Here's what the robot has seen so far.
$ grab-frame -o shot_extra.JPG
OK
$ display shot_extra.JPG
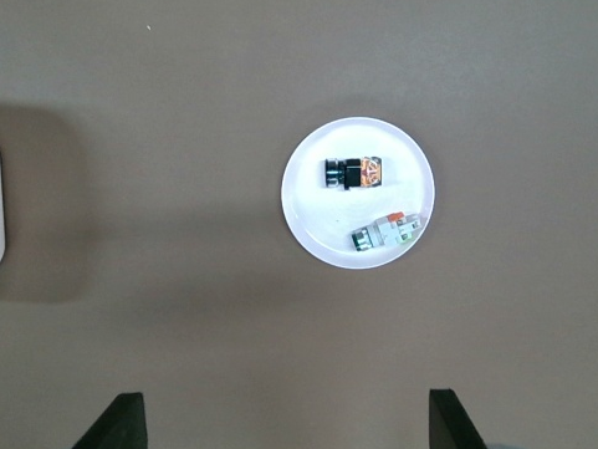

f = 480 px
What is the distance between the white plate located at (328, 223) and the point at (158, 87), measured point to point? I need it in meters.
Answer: 0.266 metres
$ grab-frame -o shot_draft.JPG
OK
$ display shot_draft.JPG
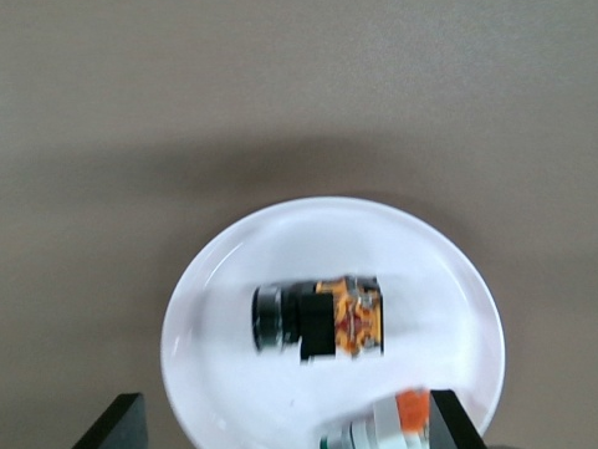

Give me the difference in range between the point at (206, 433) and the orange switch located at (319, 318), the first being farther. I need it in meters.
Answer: 0.040 metres
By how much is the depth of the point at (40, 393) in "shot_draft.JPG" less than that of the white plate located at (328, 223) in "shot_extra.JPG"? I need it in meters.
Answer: 0.302 metres
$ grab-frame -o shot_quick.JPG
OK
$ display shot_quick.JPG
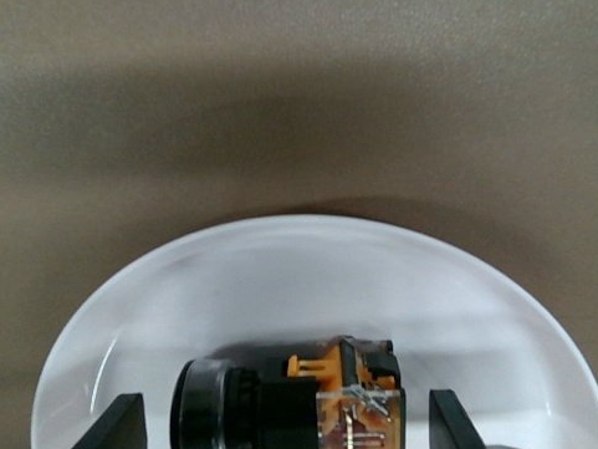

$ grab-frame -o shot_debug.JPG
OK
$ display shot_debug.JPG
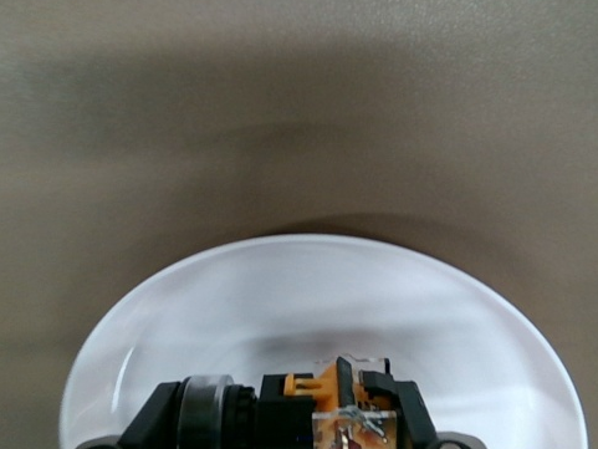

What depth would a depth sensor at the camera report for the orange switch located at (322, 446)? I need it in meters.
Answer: 0.132 metres
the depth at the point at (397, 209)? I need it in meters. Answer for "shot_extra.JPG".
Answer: 0.591 metres
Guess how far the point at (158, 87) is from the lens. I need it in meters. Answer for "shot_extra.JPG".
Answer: 0.591 metres
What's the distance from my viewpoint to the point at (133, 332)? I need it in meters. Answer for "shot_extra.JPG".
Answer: 0.653 metres
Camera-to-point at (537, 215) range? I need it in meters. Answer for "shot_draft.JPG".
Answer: 0.247 metres
